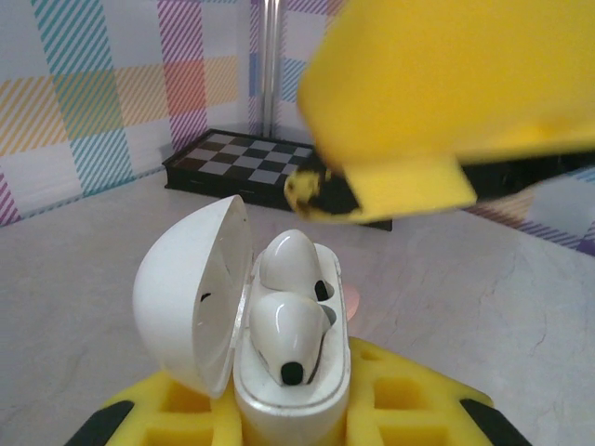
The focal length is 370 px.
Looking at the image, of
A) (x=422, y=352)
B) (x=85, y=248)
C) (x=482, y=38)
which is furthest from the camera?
(x=85, y=248)

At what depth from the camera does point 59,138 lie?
19.72 inches

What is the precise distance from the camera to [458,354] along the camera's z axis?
13.73 inches

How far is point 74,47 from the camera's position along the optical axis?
1.566ft

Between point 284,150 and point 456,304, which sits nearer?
point 456,304

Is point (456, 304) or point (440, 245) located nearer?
point (456, 304)

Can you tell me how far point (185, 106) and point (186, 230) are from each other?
653mm

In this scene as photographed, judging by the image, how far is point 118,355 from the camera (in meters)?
0.317

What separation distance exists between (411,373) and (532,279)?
1.586 ft

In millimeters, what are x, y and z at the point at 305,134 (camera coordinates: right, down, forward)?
(29, -201, 816)

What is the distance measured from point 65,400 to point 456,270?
43.1cm

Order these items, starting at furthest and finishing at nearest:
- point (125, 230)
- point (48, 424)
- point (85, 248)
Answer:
1. point (125, 230)
2. point (85, 248)
3. point (48, 424)

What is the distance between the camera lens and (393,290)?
420mm

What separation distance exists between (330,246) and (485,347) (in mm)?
209

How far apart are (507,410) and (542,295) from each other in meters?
0.191

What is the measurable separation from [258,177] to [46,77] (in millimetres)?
302

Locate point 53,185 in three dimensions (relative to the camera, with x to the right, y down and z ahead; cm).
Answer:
(-34.1, -5.5, 51.6)

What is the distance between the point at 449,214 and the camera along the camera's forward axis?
0.587 metres

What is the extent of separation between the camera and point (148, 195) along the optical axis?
0.557m

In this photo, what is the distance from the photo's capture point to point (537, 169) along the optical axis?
12.1 centimetres

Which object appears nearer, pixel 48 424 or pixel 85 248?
pixel 48 424

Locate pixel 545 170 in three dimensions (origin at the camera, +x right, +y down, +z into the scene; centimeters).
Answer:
(8.3, -1.8, 11.9)

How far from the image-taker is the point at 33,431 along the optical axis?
260mm
